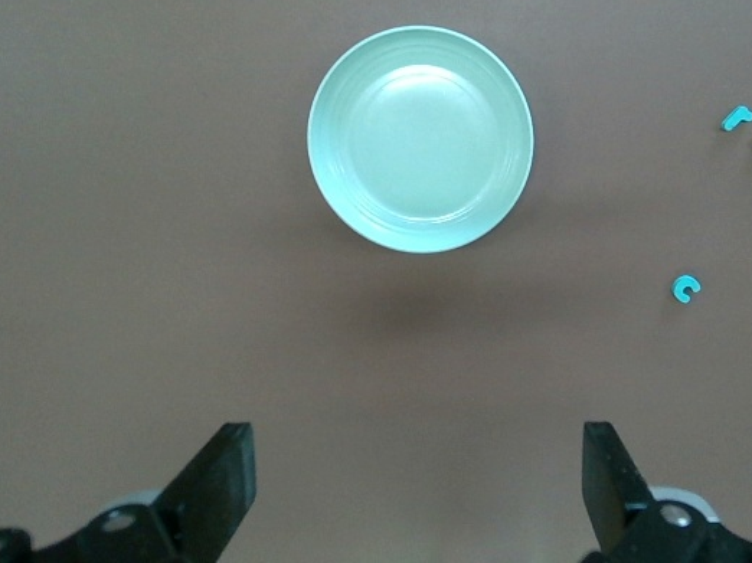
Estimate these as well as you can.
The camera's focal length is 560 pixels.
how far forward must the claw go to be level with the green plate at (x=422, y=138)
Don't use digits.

thirty-five centimetres

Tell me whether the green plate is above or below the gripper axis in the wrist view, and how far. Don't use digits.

eleven centimetres up

